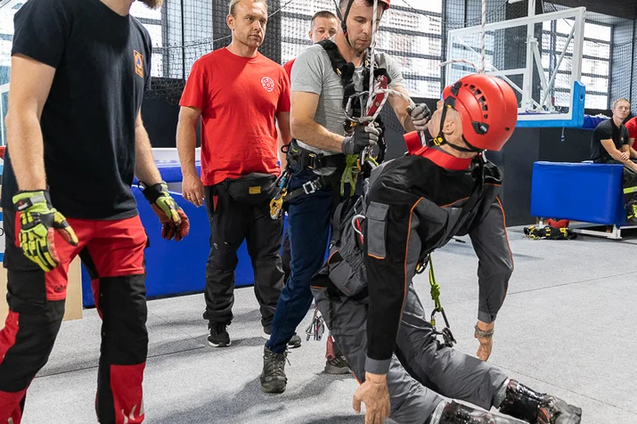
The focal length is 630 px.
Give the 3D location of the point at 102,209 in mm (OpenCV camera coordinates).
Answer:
(-590, -6, 1750)

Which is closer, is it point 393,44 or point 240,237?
point 240,237

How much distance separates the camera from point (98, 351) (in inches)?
123

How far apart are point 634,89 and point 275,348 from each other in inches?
380

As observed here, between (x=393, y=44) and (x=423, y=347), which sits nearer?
(x=423, y=347)

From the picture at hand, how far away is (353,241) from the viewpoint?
2.08 metres

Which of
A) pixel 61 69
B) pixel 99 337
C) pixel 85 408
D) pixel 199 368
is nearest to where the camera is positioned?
pixel 61 69

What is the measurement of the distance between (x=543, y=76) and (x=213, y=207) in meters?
4.82

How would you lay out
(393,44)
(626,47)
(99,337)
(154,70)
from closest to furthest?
(99,337) → (154,70) → (393,44) → (626,47)

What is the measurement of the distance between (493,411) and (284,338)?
0.87 meters

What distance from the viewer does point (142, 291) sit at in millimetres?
1858

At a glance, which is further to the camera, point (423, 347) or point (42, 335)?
point (423, 347)

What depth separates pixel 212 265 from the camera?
3235 millimetres

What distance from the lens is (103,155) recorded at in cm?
174

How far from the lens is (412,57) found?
770 centimetres

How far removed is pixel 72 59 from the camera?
1650 mm

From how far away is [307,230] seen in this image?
2417 millimetres

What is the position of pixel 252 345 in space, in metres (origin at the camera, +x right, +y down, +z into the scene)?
(-0.33, 0.68, 3.22)

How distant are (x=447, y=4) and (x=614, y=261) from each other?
4553mm

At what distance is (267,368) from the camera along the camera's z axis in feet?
8.46

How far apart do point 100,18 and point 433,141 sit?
0.97m

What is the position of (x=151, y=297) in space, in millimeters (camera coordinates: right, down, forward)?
(-1086, 553, 4154)

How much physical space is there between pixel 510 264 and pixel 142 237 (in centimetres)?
113
